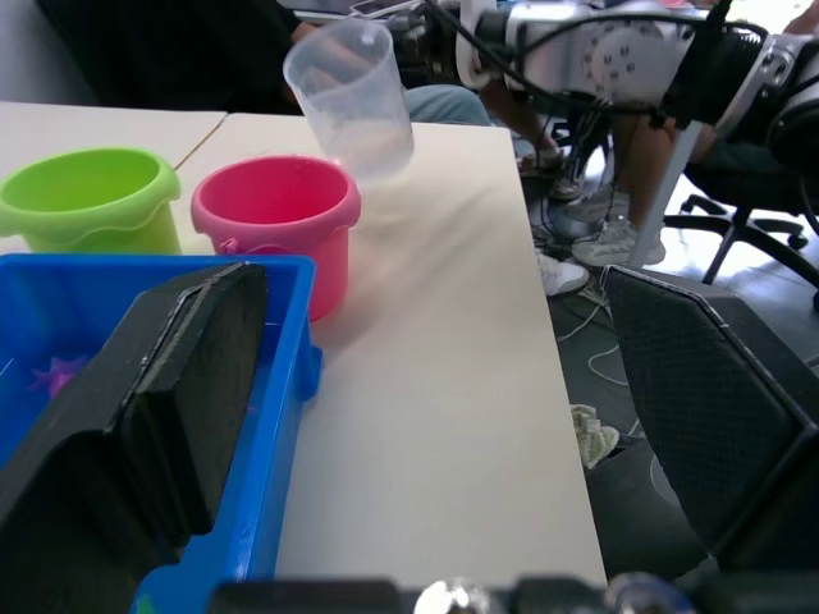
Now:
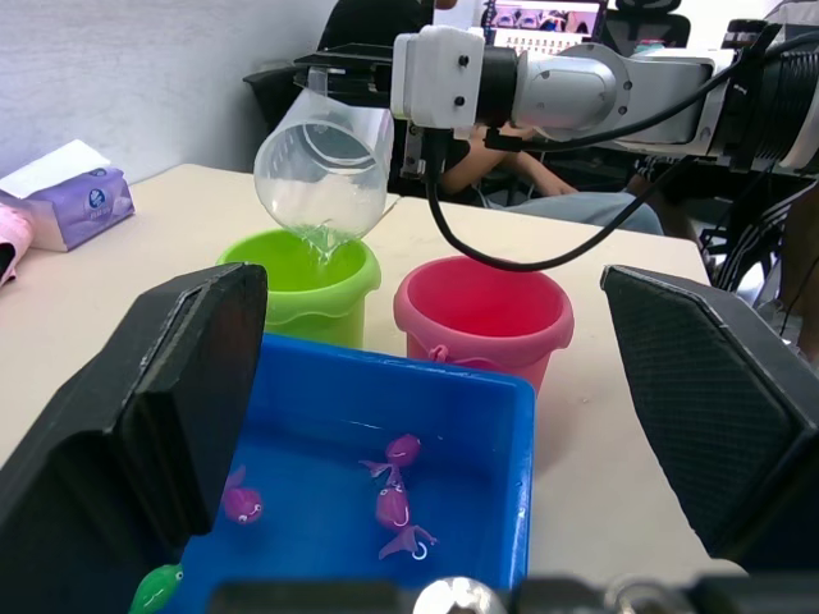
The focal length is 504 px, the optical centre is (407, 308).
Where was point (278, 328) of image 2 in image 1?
[71, 247]
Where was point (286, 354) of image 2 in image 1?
[80, 271]
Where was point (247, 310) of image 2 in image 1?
on the gripper
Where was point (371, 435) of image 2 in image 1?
hidden
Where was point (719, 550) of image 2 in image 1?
on the gripper
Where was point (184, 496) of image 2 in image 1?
on the gripper
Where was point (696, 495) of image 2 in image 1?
on the gripper
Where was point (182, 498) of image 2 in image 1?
on the gripper
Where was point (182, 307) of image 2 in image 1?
on the gripper
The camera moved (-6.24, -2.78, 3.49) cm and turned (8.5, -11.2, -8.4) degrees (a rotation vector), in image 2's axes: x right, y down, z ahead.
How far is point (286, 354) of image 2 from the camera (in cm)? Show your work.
Match in image 1: (80, 271)
Lens distortion: small
Corrected for the turn = (80, 271) rotated by (-8.5, 11.2, 8.4) degrees = (209, 310)
Shift in x = 209 - 286 = -77 px
Pixels from centre = 209 - 407 = -198 px
Depth = (focal length * move right - pixels from centre * move ahead) / shift = (504 * (-6.24) - (-198) * 3.49) / (-77) = (-3144.96 - (-691.02)) / (-77) = -2453.94 / (-77) = 31.9 cm
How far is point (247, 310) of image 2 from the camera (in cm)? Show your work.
Match in image 1: it moves with the camera, so can't triangulate
Estimated depth ≈ 8.7 cm
